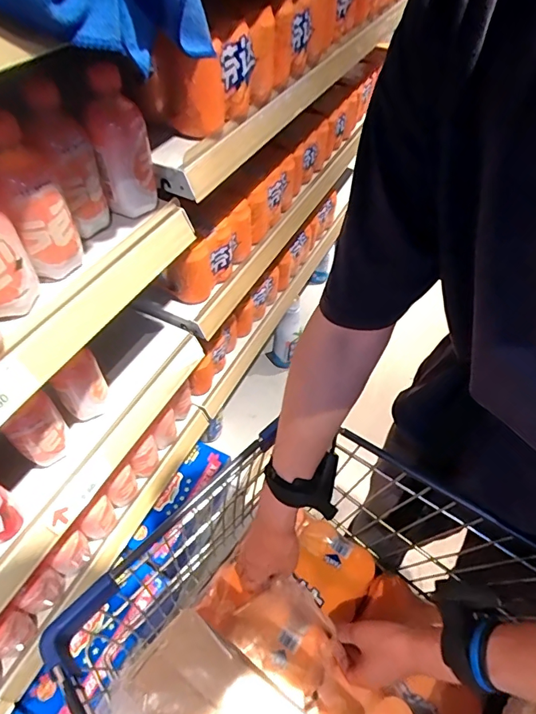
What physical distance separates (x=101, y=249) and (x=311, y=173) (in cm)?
66.7

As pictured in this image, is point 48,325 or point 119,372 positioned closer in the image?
point 48,325

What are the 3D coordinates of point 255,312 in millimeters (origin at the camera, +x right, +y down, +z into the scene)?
(-30, -111, 1070)

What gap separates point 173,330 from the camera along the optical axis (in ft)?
2.509

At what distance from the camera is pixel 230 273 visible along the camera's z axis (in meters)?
0.806

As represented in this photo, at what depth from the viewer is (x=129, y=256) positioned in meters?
0.502

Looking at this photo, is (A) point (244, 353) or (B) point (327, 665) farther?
(A) point (244, 353)

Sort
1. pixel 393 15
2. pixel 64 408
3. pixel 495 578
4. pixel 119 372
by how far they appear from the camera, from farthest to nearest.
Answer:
1. pixel 393 15
2. pixel 119 372
3. pixel 64 408
4. pixel 495 578

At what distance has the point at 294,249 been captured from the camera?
115.4 centimetres

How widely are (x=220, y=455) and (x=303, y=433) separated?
65.8 cm

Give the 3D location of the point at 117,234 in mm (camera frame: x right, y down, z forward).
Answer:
(-179, -146, 518)

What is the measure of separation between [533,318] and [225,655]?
33.4 centimetres

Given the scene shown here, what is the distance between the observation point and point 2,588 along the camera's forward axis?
0.523 m

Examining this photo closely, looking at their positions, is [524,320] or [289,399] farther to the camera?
[289,399]

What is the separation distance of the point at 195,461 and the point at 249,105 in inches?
29.87

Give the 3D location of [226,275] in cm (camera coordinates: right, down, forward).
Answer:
(-7.6, -15.0, 79.8)

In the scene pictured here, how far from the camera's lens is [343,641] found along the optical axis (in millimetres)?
547

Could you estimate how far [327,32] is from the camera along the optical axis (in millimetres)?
759

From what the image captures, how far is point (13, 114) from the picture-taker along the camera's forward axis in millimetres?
362

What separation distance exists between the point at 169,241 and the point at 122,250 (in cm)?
6.8

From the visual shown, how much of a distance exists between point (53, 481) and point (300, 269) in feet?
2.861

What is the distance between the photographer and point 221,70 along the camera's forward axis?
52.9cm

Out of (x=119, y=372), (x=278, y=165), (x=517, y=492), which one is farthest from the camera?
(x=278, y=165)
